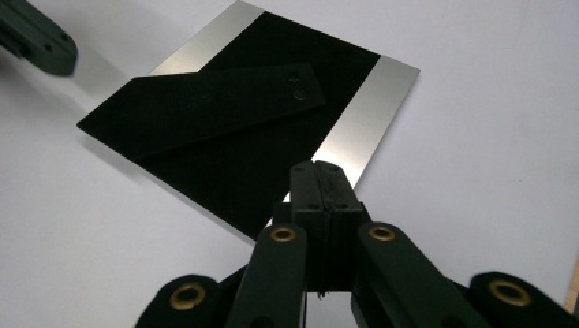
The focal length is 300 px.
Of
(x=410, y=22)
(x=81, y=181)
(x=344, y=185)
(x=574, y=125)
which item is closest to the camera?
(x=344, y=185)

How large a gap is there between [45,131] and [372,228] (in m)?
0.21

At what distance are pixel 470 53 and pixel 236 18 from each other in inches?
7.30

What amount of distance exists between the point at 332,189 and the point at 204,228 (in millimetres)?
92

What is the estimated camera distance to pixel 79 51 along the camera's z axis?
21.8 cm

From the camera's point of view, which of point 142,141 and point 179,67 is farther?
point 179,67

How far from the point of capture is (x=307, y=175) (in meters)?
0.10

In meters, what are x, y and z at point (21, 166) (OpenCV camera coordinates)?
(-0.155, 0.001, 0.170)

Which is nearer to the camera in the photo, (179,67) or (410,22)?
(179,67)

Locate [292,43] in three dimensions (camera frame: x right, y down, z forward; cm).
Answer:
(0.3, -9.2, 22.5)

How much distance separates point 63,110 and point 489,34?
32.0cm

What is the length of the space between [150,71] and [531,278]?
25.8cm

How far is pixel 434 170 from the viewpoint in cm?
17.6

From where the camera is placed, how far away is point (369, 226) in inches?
2.90

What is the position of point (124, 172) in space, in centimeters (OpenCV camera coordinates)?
(-9.4, 0.5, 17.0)

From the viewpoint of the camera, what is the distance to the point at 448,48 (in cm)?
22.9

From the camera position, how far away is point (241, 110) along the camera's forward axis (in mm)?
187

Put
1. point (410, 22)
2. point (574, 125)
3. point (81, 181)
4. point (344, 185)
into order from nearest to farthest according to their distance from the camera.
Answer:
1. point (344, 185)
2. point (81, 181)
3. point (574, 125)
4. point (410, 22)

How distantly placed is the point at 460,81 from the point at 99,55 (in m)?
0.26

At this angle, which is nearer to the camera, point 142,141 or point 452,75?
point 142,141

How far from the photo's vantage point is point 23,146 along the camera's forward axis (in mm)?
177

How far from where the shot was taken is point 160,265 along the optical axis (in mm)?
145

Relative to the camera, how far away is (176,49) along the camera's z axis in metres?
0.22
